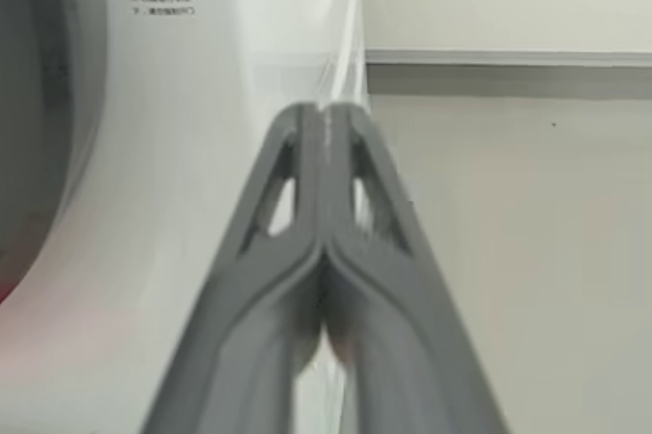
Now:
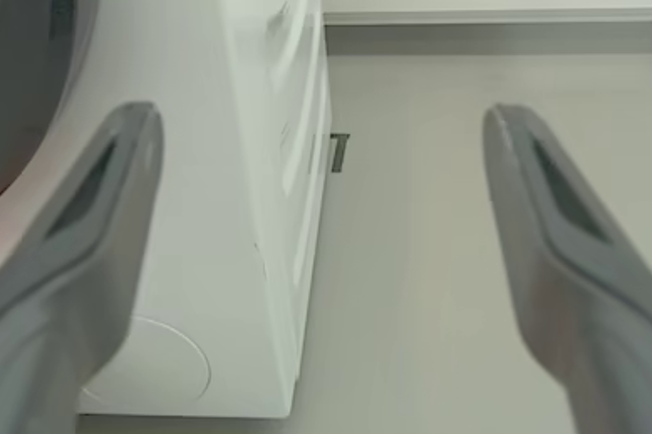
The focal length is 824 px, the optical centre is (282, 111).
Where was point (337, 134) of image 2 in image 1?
hidden
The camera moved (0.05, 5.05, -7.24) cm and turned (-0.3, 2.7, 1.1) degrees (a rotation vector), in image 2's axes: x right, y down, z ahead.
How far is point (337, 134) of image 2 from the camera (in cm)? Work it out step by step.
Match in image 1: hidden, so can't triangulate
Depth ~ 102.5 cm
